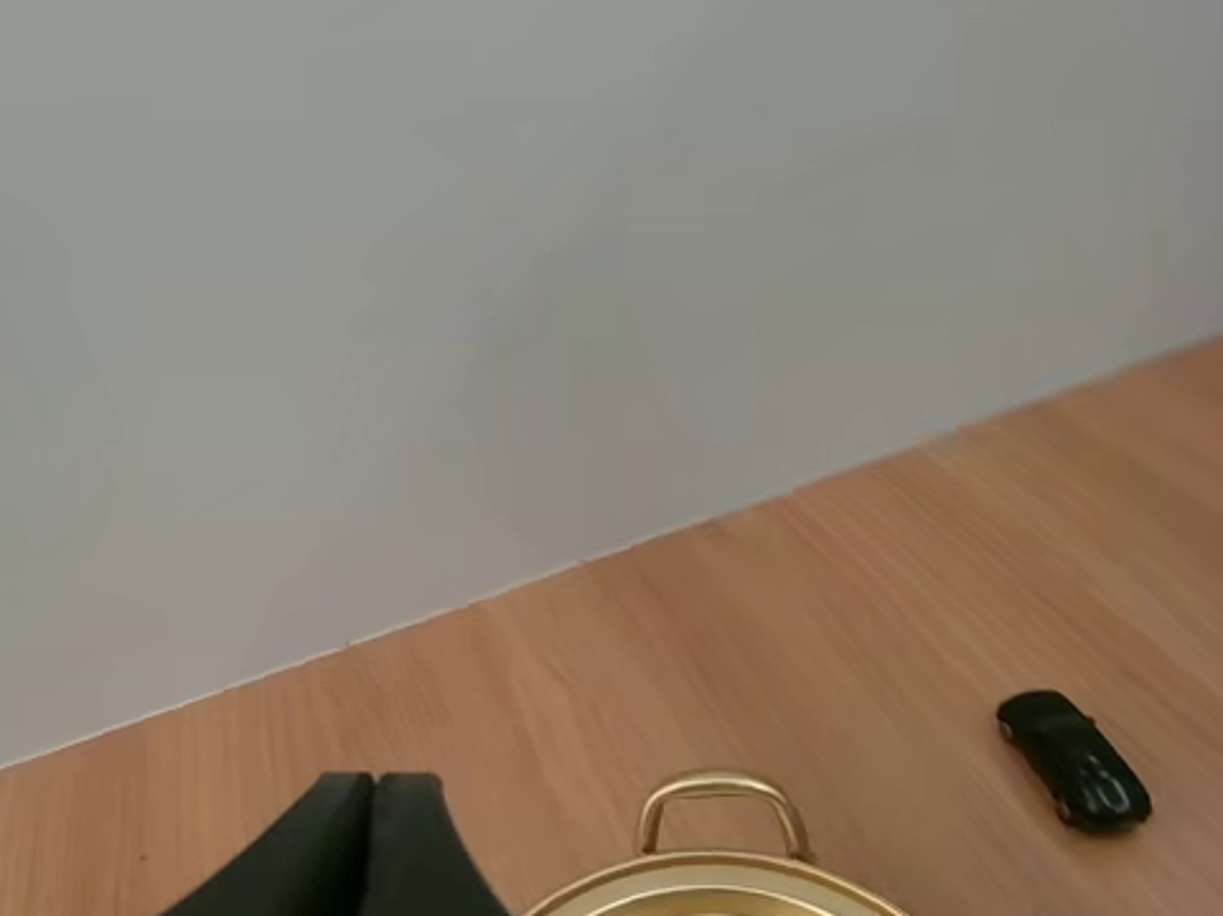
Set the gripper width for the car: how wide is it? Report lengths in centimetres. Tell me briefly.
That'd be about 2.9 centimeters.
I need the length of the car. Report lengths in centimetres. Tell me briefly.
6.3 centimeters end to end.
Give me the range from the camera to the car. Report lengths in centimetres. Tell me briefly.
The camera is 35.8 centimeters from the car.
